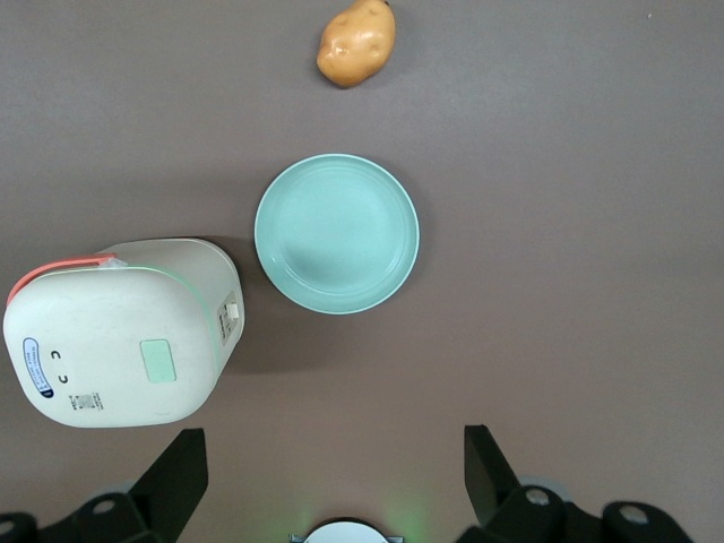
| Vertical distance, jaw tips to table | 40.8 cm. |
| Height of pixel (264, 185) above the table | 0.0 cm. |
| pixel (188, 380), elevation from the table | 17.9 cm. |
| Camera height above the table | 53.9 cm. |
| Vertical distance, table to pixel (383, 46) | 4.8 cm. |
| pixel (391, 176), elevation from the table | 2.2 cm. |
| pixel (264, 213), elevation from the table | 1.8 cm. |
